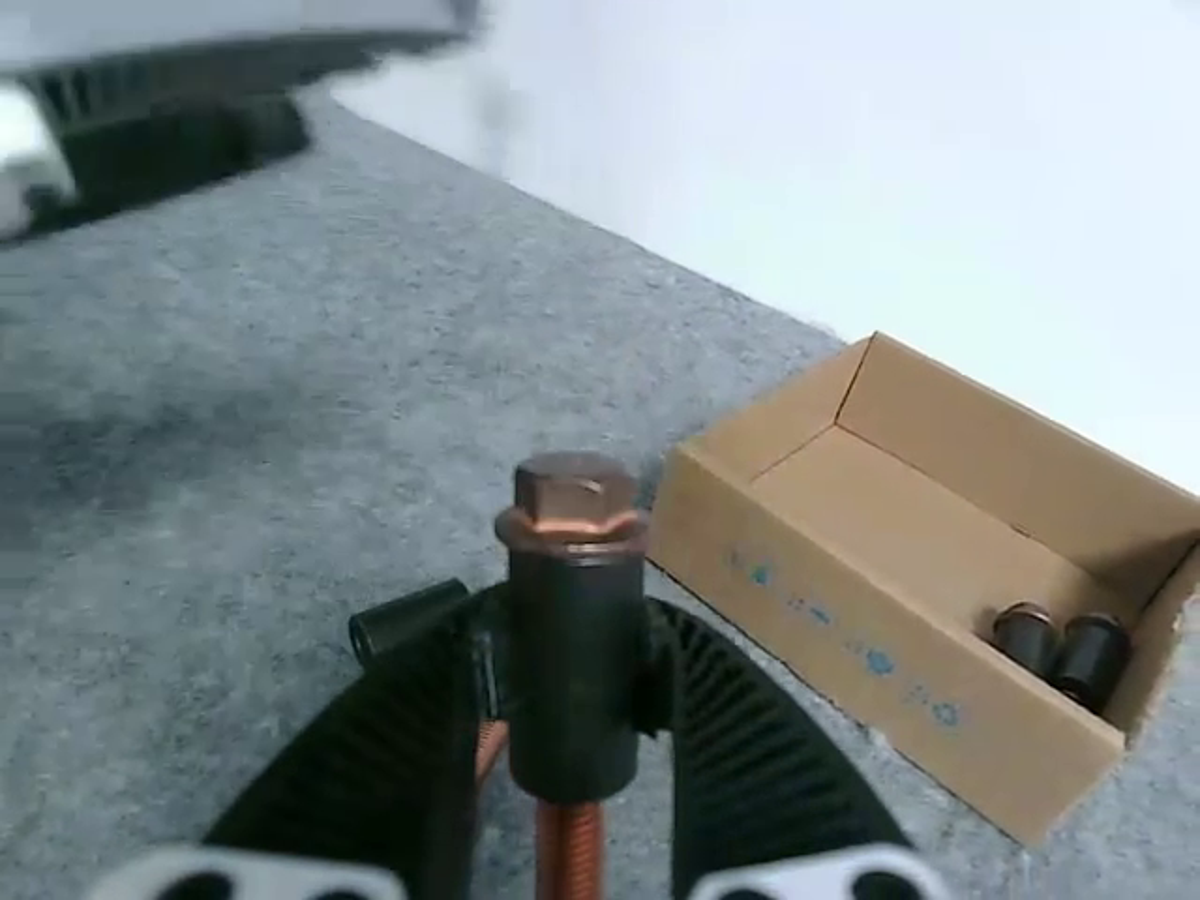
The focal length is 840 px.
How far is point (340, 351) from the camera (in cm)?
37.5
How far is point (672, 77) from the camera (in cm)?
48.6
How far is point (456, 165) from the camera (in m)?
0.588
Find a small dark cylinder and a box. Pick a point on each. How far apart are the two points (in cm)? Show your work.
Small dark cylinder: pixel (1022, 629), depth ~ 28.4 cm
Box: pixel (859, 516), depth ~ 34.7 cm
Offset across the image ~ 4.9 cm
Depth offset = 34.7 - 28.4 = 6.3 cm
Straight-line distance = sqrt(offset across the image**2 + depth offset**2) = sqrt(4.9**2 + 6.3**2) = 8.0 cm
